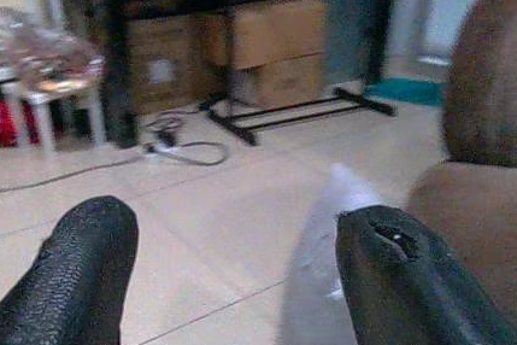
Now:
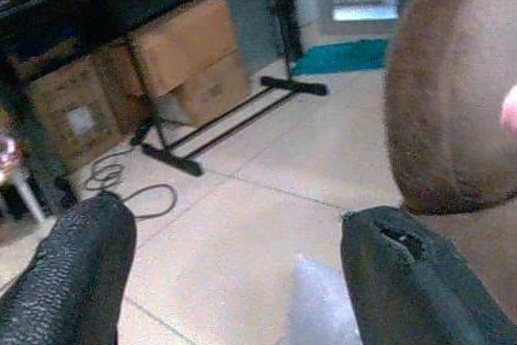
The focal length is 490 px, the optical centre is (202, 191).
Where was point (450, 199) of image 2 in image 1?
[486, 152]
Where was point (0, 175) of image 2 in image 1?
[82, 84]
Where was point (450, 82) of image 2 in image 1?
[514, 38]
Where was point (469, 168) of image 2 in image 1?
[510, 121]
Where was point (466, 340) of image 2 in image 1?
on the gripper
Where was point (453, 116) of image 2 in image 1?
[508, 68]
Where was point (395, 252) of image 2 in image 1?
on the gripper
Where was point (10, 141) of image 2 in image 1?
[98, 58]
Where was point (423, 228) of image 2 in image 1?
on the gripper
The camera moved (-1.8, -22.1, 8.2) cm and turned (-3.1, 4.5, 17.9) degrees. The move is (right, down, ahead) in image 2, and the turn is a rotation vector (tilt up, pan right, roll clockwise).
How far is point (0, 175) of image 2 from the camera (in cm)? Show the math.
Same point in image 1: (82, 84)
Lens distortion: small
Without the rotation = (82, 84) rotated by (3.1, -4.5, -17.9) degrees = (7, 103)
Disparity in y = 103 - 175 = -72 px
Pixels from centre = 103 - 191 = -88 px
Depth = (focal length * move down - pixels from centre * move ahead) / disparity = (490 * (-22.1) - (-88) * 8.2) / (-72) = (-10829 - (-721.6)) / (-72) = -10107.4 / (-72) = 140.4 cm
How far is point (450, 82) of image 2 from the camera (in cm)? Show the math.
Same point in image 1: (514, 38)
Lens distortion: small
Without the rotation = (514, 38) rotated by (3.1, -4.5, -17.9) degrees = (406, -66)
Disparity in y = -66 - 82 = -148 px
Pixels from centre = -66 - 191 = -257 px
Depth = (focal length * move down - pixels from centre * move ahead) / disparity = (490 * (-22.1) - (-257) * 8.2) / (-148) = (-10829 - (-2107.4)) / (-148) = -8721.6 / (-148) = 58.9 cm
